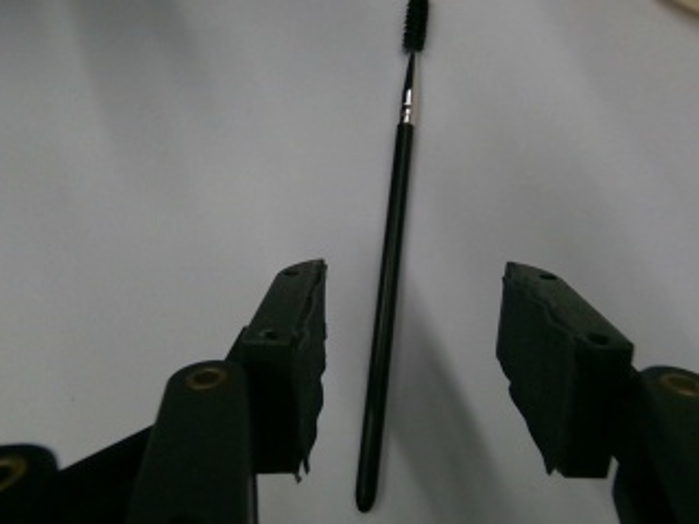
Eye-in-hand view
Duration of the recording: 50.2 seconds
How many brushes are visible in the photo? There is one brush visible in the photo.
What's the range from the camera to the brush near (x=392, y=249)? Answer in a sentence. It's roughly 147 mm from the lens.
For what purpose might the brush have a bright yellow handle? The handle is black, not yellow.
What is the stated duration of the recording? 50.2 seconds.
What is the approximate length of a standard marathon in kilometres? A standard marathon is approximately 42.2 kilometres long.
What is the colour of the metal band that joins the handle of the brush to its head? Silver.
